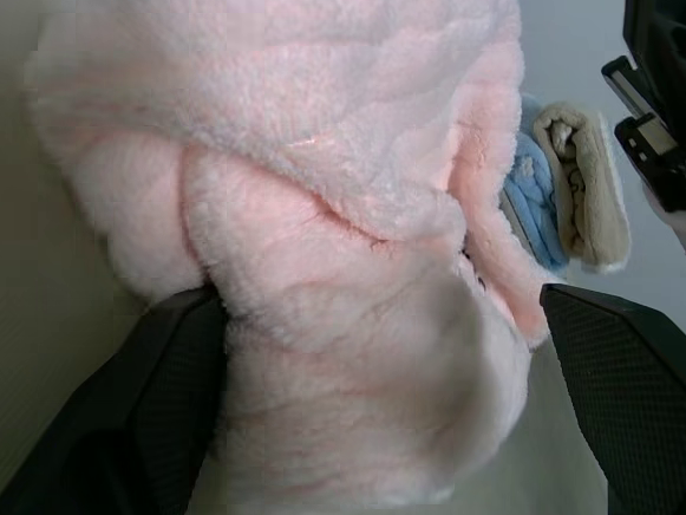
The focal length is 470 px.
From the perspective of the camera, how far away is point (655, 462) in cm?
6.5

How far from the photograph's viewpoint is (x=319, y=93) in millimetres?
71

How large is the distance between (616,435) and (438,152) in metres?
0.09

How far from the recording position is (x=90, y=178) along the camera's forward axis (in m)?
0.08

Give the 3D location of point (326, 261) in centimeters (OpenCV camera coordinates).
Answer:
(-0.3, 0.1, 8.2)

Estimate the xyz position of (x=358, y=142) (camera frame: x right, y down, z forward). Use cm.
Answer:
(0.3, -1.9, 7.9)

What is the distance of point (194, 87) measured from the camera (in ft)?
0.21

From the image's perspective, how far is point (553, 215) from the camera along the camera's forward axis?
1.400 ft

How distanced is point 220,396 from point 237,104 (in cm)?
5.0

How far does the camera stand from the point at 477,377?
0.09 metres

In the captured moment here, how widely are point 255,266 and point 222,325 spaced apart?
13 mm

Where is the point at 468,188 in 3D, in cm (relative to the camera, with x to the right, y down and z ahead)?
(4.3, -2.4, 16.2)

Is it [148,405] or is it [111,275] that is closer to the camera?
[148,405]

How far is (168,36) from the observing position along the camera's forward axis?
0.208ft

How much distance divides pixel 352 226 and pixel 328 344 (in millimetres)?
22

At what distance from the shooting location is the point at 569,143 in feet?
1.34

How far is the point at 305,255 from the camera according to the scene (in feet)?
0.27

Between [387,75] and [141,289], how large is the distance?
0.194 feet

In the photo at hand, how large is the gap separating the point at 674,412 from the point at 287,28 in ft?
0.25
